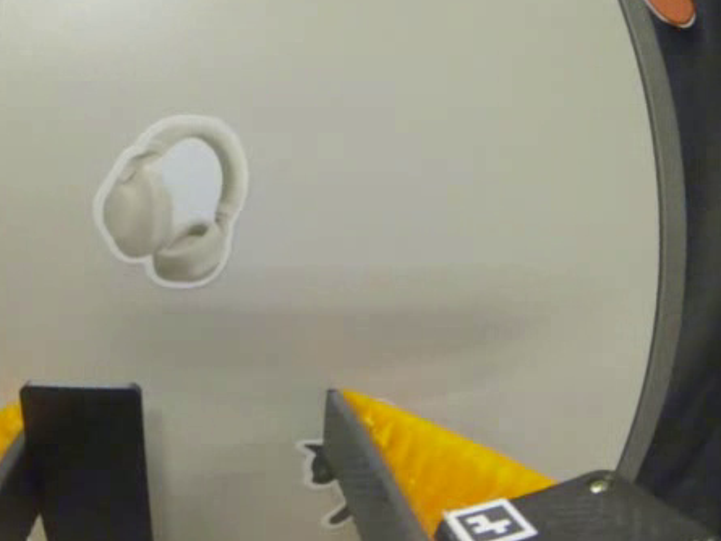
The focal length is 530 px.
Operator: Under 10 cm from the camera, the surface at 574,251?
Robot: No
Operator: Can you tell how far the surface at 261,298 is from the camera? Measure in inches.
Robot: It's roughly 6.1 in from the lens.
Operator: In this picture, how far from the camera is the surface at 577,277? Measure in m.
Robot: Looks like 0.184 m.
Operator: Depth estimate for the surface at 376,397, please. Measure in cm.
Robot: Roughly 16.8 cm from the viewpoint.
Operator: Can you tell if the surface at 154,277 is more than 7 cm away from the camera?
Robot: Yes
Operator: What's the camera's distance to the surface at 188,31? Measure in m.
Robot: Estimated at 0.142 m.
